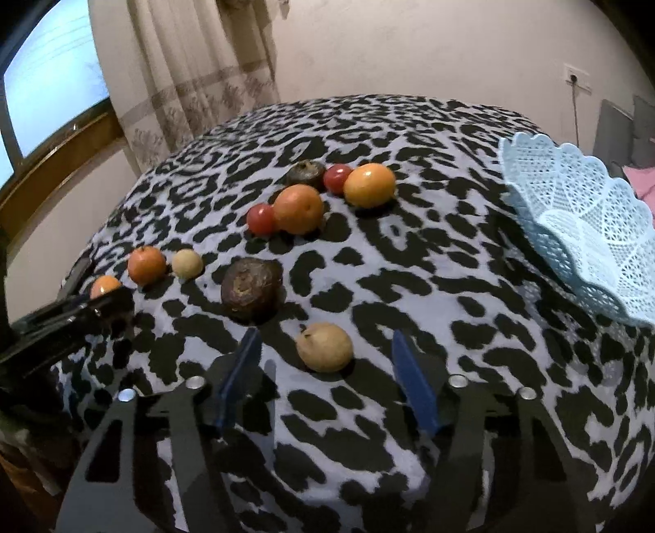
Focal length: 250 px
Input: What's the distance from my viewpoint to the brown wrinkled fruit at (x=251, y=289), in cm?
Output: roughly 14.8cm
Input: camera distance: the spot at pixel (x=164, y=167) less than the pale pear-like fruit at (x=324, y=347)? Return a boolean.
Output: false
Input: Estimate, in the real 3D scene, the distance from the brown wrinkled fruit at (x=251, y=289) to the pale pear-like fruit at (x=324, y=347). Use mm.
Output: roughly 60mm
